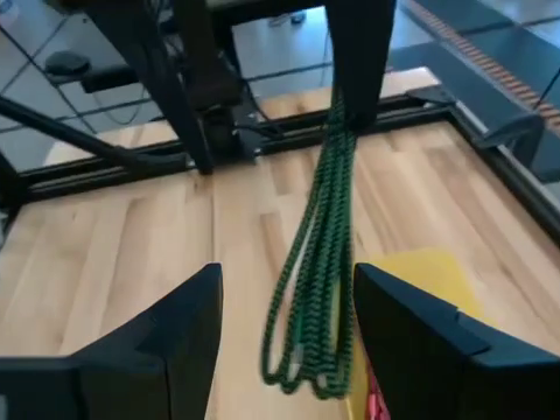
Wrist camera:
Along the camera's viewing axis, the spot at pixel x=474, y=156 is 56.1 centimetres out.
Comparing how far the spot at pixel x=530, y=50 and the spot at pixel x=522, y=228 are from the camera, the nearer is the spot at pixel x=522, y=228.
Out of the spot at pixel x=379, y=264 and the spot at pixel x=434, y=65, closest to the camera is the spot at pixel x=379, y=264.
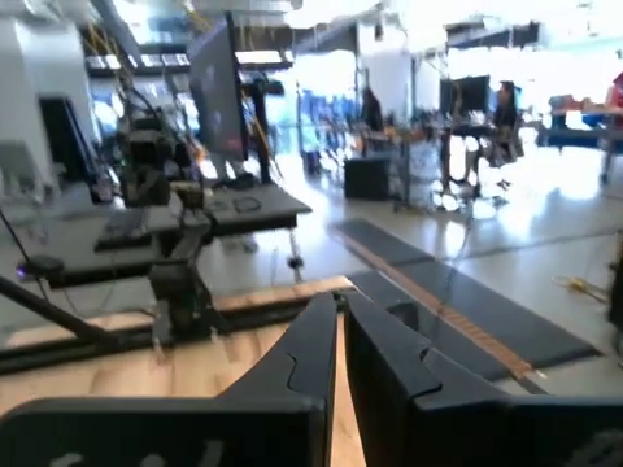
Along the camera's viewing axis, the spot at pixel x=531, y=379 is 203.1 centimetres out.
Comparing how far the spot at pixel x=410, y=227 and the spot at pixel x=354, y=139 are from the camera, the nearer is the spot at pixel x=410, y=227.
Out of the spot at pixel x=452, y=319 and the spot at pixel x=473, y=90, closest to the camera is the spot at pixel x=452, y=319.
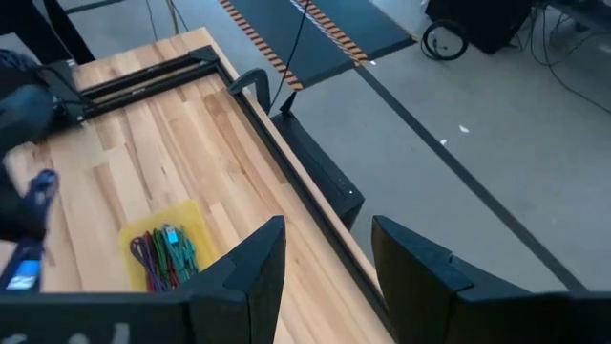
Along the camera's viewing axis, the spot at pixel x=546, y=49 is 234.9 centimetres out.
Comparing how far the spot at pixel x=125, y=180 and the spot at pixel x=416, y=129 are from the camera, the nearer is the spot at pixel x=125, y=180.
Out of the spot at pixel x=526, y=37 and the spot at pixel x=66, y=122, closest to the camera is the spot at pixel x=66, y=122.
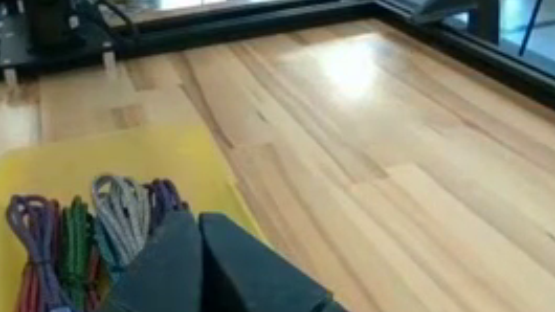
Along the camera's viewing axis, the spot at pixel x=392, y=126 is 55.6 centimetres out.
Comparing how far the spot at pixel x=520, y=294 and the spot at pixel x=28, y=302 are from the camera, the nearer is the spot at pixel x=28, y=302.
Out of the spot at pixel x=407, y=103 and the spot at pixel x=47, y=208, closest to the camera is the spot at pixel x=47, y=208.
